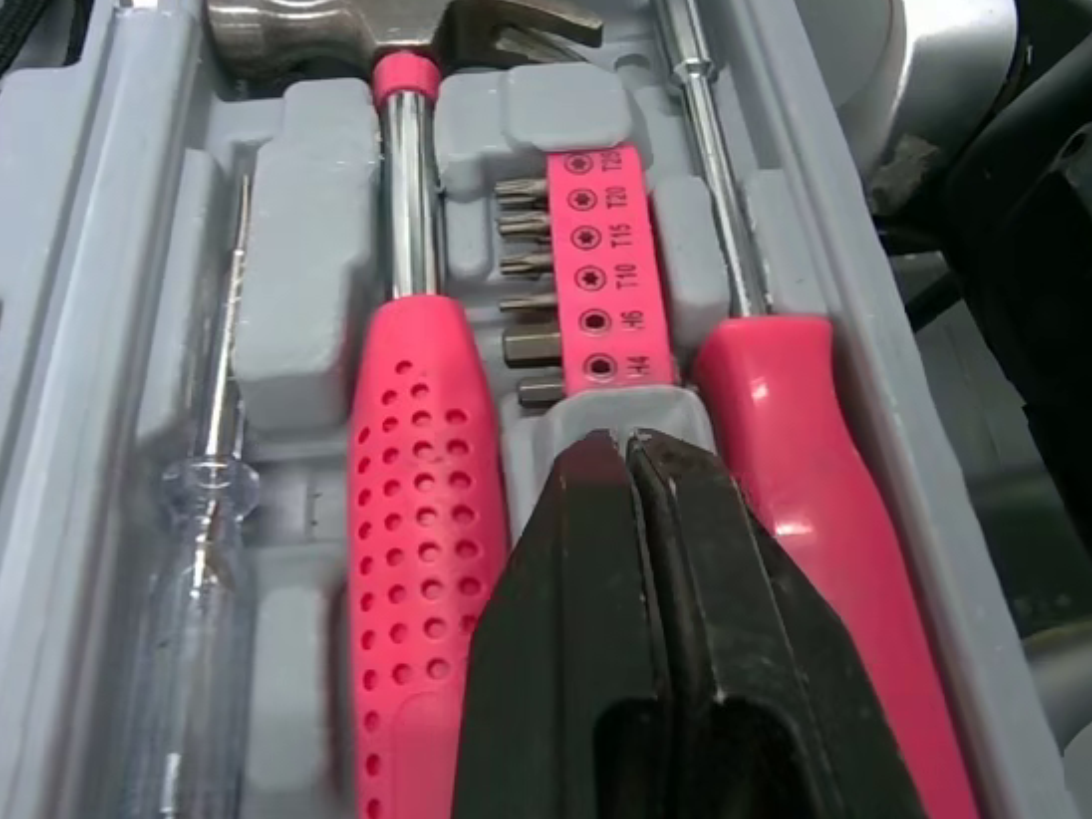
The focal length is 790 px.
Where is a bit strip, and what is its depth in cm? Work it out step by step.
Pixel: (584, 266)
Endpoints: (555, 275), (657, 263)
Apparent size = √((657 − 555)² + (275 − 263)²) = 103 px
Real size ≈ 1.5 cm
Depth = focal length × real size ÷ apparent size = 790 × 1.5 ÷ 103 = 11.5 cm
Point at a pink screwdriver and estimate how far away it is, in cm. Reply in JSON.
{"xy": [794, 439], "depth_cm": 10.3}
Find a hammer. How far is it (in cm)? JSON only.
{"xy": [417, 499], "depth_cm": 9.8}
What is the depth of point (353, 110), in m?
0.13
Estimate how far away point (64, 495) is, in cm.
9.6
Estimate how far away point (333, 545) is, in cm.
10.6
